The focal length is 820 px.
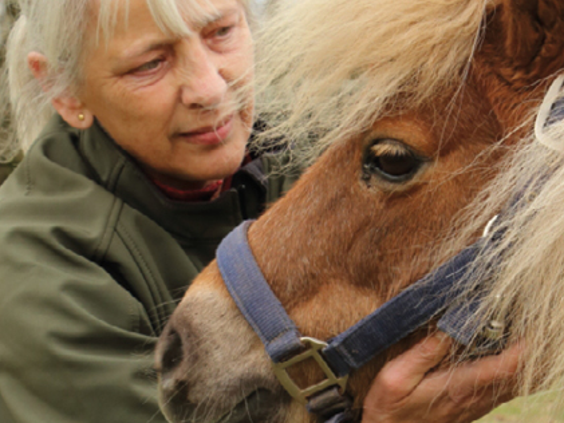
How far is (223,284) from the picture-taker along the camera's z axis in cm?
176

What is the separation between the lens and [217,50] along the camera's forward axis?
7.68 feet

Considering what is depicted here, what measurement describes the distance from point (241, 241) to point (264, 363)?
0.26 meters

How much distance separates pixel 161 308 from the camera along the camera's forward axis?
219cm

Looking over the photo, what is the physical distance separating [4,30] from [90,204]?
5065 millimetres

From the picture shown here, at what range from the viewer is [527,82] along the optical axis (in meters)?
1.53

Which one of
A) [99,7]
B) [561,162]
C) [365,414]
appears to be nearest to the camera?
[561,162]

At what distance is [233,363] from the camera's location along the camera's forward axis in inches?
67.9

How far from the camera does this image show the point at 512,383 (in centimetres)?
160

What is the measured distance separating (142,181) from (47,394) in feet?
2.07

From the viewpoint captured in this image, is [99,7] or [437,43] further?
[99,7]

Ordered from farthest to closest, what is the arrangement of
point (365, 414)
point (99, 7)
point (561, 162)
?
point (99, 7)
point (365, 414)
point (561, 162)

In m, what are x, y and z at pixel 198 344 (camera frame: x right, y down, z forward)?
(-0.17, 0.28, 1.74)

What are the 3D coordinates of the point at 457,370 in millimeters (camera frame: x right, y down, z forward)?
(348, 316, 1594)

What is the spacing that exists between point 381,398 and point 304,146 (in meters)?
0.77

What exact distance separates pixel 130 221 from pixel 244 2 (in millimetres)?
784

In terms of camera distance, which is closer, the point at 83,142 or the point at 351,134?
the point at 351,134

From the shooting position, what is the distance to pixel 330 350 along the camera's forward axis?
164 cm

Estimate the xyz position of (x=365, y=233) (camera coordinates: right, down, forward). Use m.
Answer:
(0.17, 0.04, 1.63)

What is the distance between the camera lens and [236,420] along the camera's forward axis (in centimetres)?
177

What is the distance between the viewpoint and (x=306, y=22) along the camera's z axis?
5.84 feet

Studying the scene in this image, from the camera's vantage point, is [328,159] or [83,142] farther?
[83,142]

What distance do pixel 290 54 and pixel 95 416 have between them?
3.05 ft
